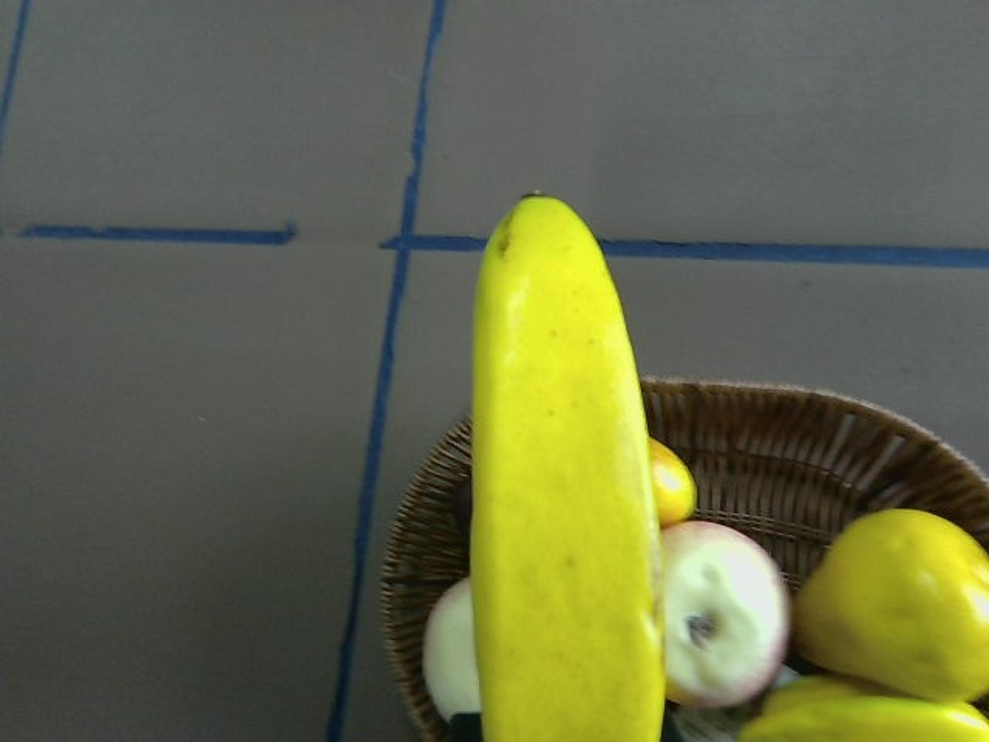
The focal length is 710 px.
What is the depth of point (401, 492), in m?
0.44
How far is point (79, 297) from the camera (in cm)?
54.9
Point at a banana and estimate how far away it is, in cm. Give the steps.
Position in the image: (564, 532)
Endpoints: (474, 474), (648, 465)
Size in pixels = sqrt((648 - 474)^2 + (474 - 465)^2) = 174 px
Actual size: about 3.0 cm
Depth = focal length * actual size / size in pixels = 710 * 3.0 / 174 = 12.2 cm
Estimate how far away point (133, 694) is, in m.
0.48
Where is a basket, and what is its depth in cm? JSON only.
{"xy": [788, 462], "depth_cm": 36.5}
